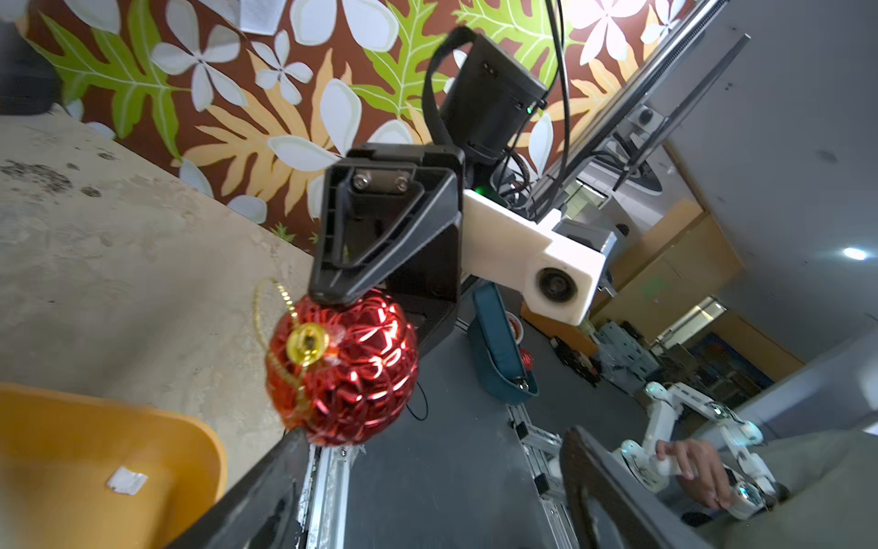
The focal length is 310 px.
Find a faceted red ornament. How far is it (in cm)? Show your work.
Pixel: (352, 395)
Endpoints: (267, 375), (417, 362)
Apparent size = √((417 − 267)² + (375 − 362)²) = 151 px
Actual size ≈ 5.0 cm
Depth = focal length × actual size ÷ apparent size = 310 × 5.0 ÷ 151 = 10.3 cm
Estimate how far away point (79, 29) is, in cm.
48.1
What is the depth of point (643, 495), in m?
0.067
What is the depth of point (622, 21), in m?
0.566
